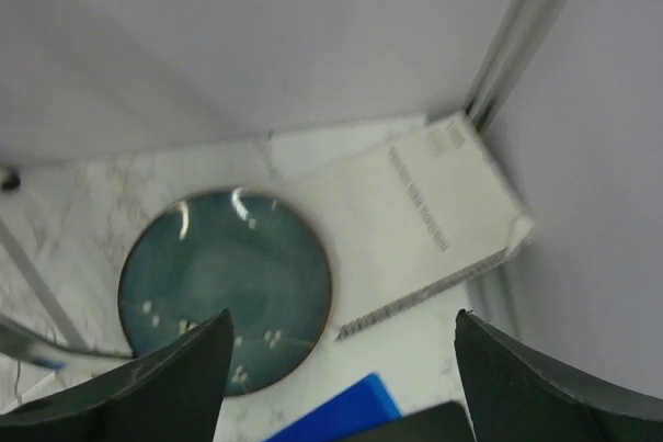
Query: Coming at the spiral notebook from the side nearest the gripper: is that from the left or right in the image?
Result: left
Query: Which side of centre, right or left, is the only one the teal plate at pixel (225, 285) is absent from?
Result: right
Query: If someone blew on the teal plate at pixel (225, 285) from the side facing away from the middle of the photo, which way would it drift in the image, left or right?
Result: right
